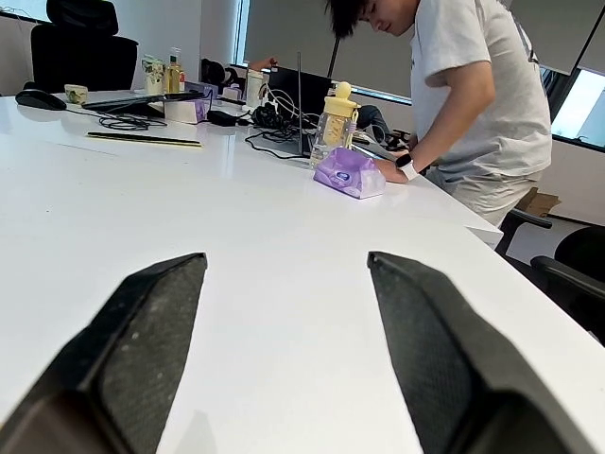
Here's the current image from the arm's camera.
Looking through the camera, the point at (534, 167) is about 82 cm away.
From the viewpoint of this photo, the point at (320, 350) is 19 cm away.
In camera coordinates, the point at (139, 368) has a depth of 6 cm.
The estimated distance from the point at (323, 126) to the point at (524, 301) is 48 cm.
